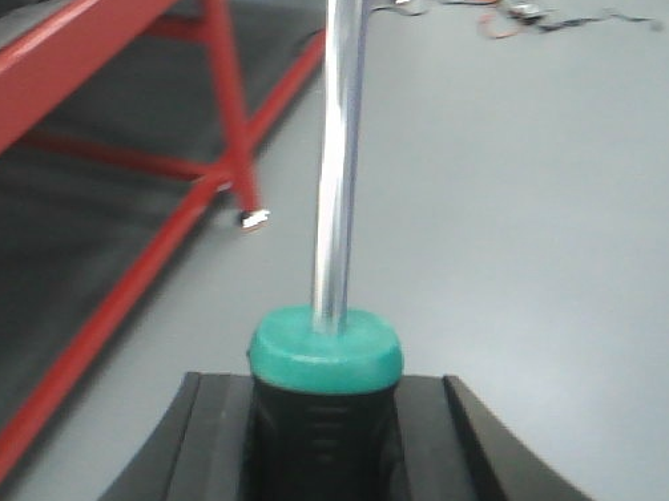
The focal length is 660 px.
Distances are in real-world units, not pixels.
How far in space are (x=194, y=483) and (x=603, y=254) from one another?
1633 mm

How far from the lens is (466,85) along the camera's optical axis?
2.142m

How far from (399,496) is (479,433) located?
1.5cm

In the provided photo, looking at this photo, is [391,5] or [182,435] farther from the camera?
[391,5]

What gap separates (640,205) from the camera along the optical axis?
169.4 centimetres

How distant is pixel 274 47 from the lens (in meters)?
2.407

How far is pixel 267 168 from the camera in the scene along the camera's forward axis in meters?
1.891

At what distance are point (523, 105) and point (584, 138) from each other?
0.229 meters

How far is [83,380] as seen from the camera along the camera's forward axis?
1.404 metres

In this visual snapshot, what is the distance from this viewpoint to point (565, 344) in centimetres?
140.5

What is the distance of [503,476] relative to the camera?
3.32 inches

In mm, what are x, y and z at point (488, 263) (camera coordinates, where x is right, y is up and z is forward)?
(368, -32, 1579)

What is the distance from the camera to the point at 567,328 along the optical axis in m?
1.433

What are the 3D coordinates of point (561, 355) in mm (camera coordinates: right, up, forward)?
(474, -219, 1387)

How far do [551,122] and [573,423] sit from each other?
1.009 m

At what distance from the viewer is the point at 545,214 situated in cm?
168.9

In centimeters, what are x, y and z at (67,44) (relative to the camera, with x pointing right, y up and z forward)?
(-40.0, 31.0, 98.7)

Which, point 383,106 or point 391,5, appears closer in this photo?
point 383,106

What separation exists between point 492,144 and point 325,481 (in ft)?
6.227

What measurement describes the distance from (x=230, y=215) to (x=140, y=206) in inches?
9.97

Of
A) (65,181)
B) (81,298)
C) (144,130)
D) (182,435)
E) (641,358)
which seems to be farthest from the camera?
(144,130)

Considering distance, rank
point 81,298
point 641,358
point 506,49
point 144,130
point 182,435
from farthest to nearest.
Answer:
point 506,49 → point 144,130 → point 81,298 → point 641,358 → point 182,435

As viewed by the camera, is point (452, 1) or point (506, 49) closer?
point (506, 49)
